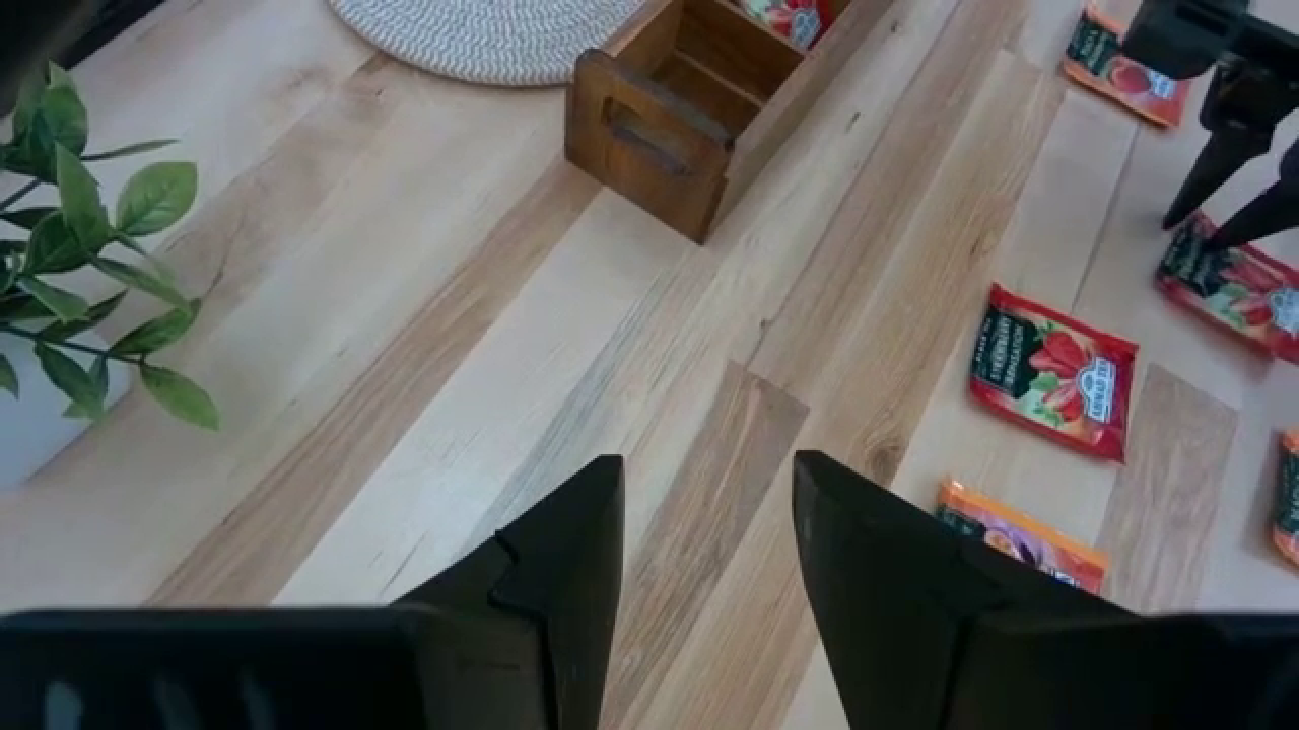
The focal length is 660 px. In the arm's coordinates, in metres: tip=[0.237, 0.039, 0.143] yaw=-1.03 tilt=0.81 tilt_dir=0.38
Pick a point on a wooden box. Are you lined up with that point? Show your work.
Wooden box: pixel (660, 92)
Where the gripper would land if it went straight down: (612, 597)
Error right in the picture: about 0.004 m
Error up in the picture: about 0.174 m
Picture right, in the arm's axes = (cos(yaw), sin(yaw)) = (cos(-1.03), sin(-1.03)) = (0.515, -0.857)
Picture up, in the arm's axes = (-sin(yaw), cos(yaw)) = (0.857, 0.515)
Move = error right * picture right + error up * picture up = 0.004 * (0.515, -0.857) + 0.174 * (0.857, 0.515) = (0.151, 0.086) m
Target = tip + move = (0.237, 0.039) + (0.151, 0.086) = (0.388, 0.125) m
Distance to move = sqrt(0.151^2 + 0.086^2) = 0.174 m
Lined up (within 0.02 m)? 0.174 >= 0.02, so no
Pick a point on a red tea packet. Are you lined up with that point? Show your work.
Red tea packet: pixel (1052, 366)
Where the gripper would land if it went straight down: (612, 597)
Error right in the picture: about 0.197 m
Error up in the picture: about 0.102 m
Picture right, in the arm's axes = (cos(yaw), sin(yaw)) = (cos(-1.03), sin(-1.03)) = (0.515, -0.857)
Picture up, in the arm's axes = (-sin(yaw), cos(yaw)) = (0.857, 0.515)
Move = error right * picture right + error up * picture up = 0.197 * (0.515, -0.857) + 0.102 * (0.857, 0.515) = (0.189, -0.116) m
Target = tip + move = (0.237, 0.039) + (0.189, -0.116) = (0.426, -0.077) m
Distance to move = sqrt(0.189^2 + (-0.116)^2) = 0.222 m
Lined up (within 0.02 m)? 0.222 >= 0.02, so no
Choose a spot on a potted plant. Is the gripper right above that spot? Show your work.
Potted plant: pixel (61, 240)
Where the gripper would land if it went straight down: (612, 597)
Error right in the picture: about -0.165 m
Error up in the picture: about 0.080 m
Picture right, in the arm's axes = (cos(yaw), sin(yaw)) = (cos(-1.03), sin(-1.03)) = (0.515, -0.857)
Picture up, in the arm's axes = (-sin(yaw), cos(yaw)) = (0.857, 0.515)
Move = error right * picture right + error up * picture up = -0.165 * (0.515, -0.857) + 0.080 * (0.857, 0.515) = (-0.016, 0.183) m
Target = tip + move = (0.237, 0.039) + (-0.016, 0.183) = (0.221, 0.222) m
Distance to move = sqrt((-0.016)^2 + 0.183^2) = 0.184 m
Lined up (within 0.02 m)? 0.184 >= 0.02, so no
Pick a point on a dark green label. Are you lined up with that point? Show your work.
Dark green label: pixel (1092, 43)
Where the gripper would land if it went straight down: (612, 597)
Error right in the picture: about 0.269 m
Error up in the picture: about 0.311 m
Picture right, in the arm's axes = (cos(yaw), sin(yaw)) = (cos(-1.03), sin(-1.03)) = (0.515, -0.857)
Picture up, in the arm's axes = (-sin(yaw), cos(yaw)) = (0.857, 0.515)
Move = error right * picture right + error up * picture up = 0.269 * (0.515, -0.857) + 0.311 * (0.857, 0.515) = (0.405, -0.070) m
Target = tip + move = (0.237, 0.039) + (0.405, -0.070) = (0.642, -0.031) m
Distance to move = sqrt(0.405^2 + (-0.070)^2) = 0.411 m
Lined up (within 0.02 m)? 0.411 >= 0.02, so no
